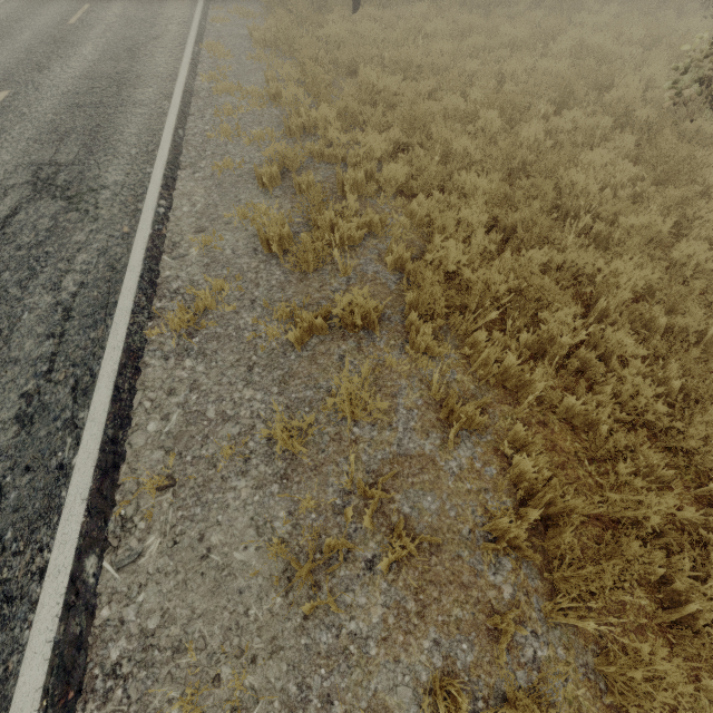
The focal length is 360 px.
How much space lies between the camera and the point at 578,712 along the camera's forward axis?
2.34m

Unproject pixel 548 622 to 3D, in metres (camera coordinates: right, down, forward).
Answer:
(1.40, 1.94, 2.60)

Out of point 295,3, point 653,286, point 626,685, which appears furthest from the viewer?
point 295,3

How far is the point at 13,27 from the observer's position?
1064 cm

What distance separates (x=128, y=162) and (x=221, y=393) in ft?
16.6

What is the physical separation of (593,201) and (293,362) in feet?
16.6

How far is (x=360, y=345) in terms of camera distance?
13.2 feet

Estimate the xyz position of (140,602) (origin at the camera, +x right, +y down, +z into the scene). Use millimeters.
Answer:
(-1622, 1848, 2682)

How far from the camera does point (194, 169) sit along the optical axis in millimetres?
6219

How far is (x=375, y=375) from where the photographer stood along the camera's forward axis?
3.79 metres

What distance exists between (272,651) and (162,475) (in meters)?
1.69

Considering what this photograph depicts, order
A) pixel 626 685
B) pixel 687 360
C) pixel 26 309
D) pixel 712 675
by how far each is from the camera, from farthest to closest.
pixel 26 309 → pixel 687 360 → pixel 712 675 → pixel 626 685

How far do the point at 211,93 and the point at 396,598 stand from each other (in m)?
10.2

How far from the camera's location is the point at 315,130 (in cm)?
689

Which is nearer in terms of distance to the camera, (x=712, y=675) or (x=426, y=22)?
(x=712, y=675)

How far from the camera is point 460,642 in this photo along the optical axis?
2.53 metres

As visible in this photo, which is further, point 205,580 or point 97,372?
point 97,372

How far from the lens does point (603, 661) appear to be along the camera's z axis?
2.46 m

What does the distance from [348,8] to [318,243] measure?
11.8 metres

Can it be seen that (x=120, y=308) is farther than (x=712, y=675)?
Yes

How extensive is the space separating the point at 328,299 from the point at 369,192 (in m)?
2.36

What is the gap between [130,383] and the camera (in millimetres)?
3703

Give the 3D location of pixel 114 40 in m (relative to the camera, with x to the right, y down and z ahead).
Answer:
(-6.58, -8.58, 9.68)
